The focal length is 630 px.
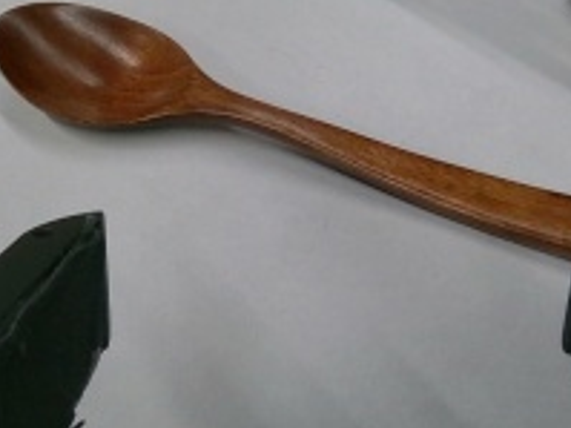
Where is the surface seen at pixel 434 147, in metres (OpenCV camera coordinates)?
(0.041, -0.018, 0.170)

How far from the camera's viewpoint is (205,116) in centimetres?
17.1

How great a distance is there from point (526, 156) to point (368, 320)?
64mm

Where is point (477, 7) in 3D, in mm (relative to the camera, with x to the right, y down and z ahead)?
(63, -68, 203)

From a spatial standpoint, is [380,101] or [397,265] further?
[380,101]

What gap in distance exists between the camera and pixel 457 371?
0.133 m

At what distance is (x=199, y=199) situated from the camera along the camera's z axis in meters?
0.165

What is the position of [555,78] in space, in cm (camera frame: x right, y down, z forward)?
(7.8, -3.9, 18.1)

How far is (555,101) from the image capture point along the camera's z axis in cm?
17.6

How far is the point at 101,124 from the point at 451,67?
0.104 metres

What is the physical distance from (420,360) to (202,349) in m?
0.048

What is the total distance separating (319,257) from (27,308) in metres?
0.093

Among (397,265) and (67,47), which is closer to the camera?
(397,265)

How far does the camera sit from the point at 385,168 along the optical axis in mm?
160

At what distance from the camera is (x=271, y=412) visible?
131 millimetres

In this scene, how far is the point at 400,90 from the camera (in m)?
0.183

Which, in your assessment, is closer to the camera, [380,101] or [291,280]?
[291,280]

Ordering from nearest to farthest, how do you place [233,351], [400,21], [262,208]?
[233,351], [262,208], [400,21]

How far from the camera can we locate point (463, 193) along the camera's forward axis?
6.07 inches

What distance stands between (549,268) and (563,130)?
45mm

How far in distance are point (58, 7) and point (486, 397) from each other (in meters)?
0.157

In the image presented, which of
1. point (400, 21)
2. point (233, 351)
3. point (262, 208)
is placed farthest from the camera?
point (400, 21)

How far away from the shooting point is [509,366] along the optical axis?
0.435 ft
